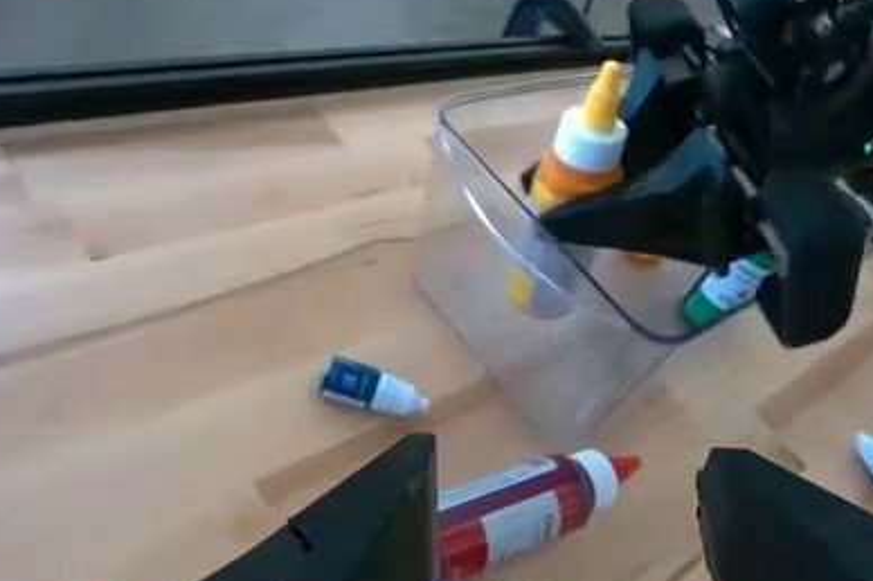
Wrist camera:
Prompt: In this wrist-cam shot, is the yellow cap at [604, 95] right of the fingers? Return a boolean.
Response: true

Prompt: What's the along-axis gap between the gripper tips and the red bottle at [527, 505] in inches? Just the number.
Response: 6.8

Prompt: How much more must the gripper move forward for its fingers to be level with the yellow cap at [604, 95] in inches? Just the number.
Response: 9.1

Prompt: From the wrist cam's point of view, where is the red bottle at [527, 505] relative to the gripper's aim, horizontally and vertically in inches?
Response: left: 0.1 and down: 4.5

